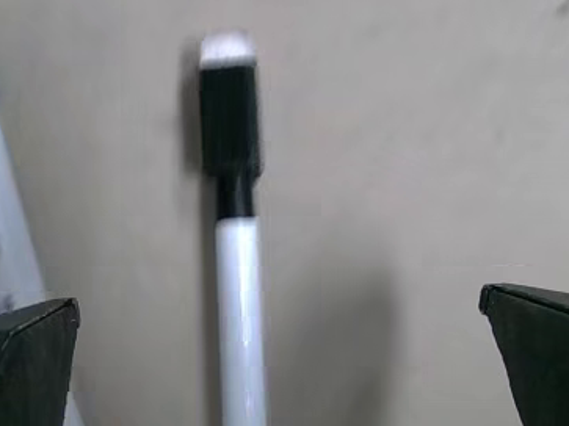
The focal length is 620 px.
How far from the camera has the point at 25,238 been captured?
13.0 cm

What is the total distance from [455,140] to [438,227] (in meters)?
0.020

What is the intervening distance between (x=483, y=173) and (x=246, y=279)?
56 mm

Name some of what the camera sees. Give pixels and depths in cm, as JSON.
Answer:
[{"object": "black-capped marker", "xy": [237, 321], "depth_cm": 12.9}]

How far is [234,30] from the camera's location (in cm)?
14.2

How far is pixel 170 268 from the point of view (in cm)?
13.5

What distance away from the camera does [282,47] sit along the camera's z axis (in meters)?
0.142

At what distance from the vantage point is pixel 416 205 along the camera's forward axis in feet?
0.450

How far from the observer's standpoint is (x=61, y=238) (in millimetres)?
137

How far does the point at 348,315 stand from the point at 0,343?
0.260 ft

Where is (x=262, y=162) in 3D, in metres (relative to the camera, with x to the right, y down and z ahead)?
(-0.005, -0.011, 0.134)

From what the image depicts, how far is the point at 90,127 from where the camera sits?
0.454ft

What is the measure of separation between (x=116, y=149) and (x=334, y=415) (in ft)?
0.249

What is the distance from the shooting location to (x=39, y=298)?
129 mm

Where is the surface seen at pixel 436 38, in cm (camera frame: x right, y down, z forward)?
(3.3, -3.9, 14.3)
